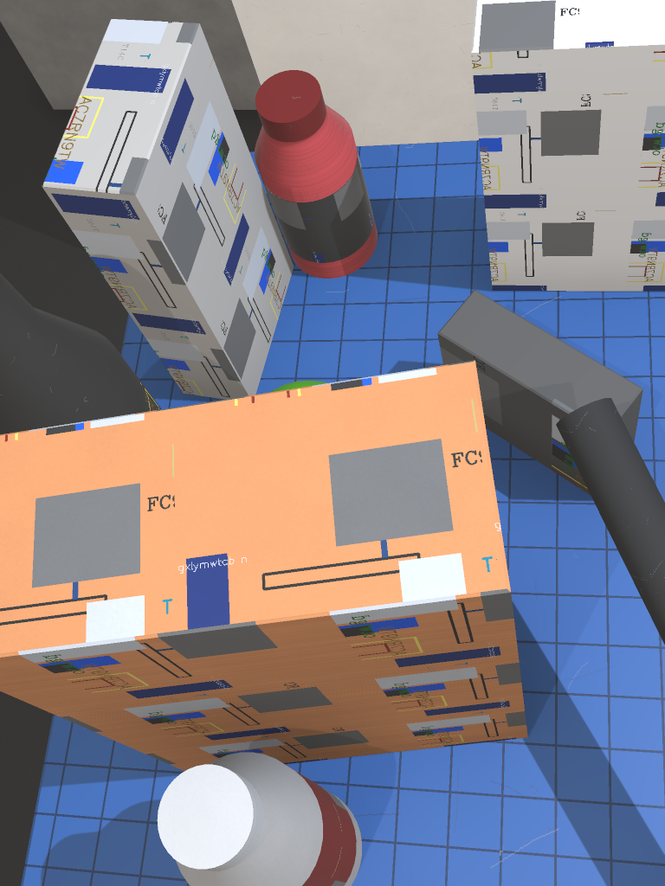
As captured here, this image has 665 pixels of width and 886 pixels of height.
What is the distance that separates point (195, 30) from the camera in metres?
0.418

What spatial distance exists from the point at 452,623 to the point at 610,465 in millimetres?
117

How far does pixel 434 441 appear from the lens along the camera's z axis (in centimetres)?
27.7

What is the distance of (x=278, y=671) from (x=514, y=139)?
24.6 cm

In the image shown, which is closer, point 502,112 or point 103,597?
point 103,597

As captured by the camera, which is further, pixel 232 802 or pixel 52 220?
pixel 52 220

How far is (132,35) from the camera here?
1.386 ft

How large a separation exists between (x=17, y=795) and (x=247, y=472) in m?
1.005

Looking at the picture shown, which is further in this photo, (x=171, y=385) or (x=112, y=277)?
(x=171, y=385)

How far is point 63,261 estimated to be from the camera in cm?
145.0

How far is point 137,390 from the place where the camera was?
413 mm

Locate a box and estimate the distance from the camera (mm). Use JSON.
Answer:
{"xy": [174, 206], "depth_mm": 422}

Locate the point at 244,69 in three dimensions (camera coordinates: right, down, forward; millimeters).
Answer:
(-117, -495, 1423)

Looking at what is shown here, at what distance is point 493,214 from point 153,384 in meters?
0.197

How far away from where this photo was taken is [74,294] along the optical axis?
1424 millimetres

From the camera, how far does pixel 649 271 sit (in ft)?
1.684

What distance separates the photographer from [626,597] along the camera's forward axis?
471mm

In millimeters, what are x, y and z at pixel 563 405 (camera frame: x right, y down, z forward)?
(94, -15, 435)
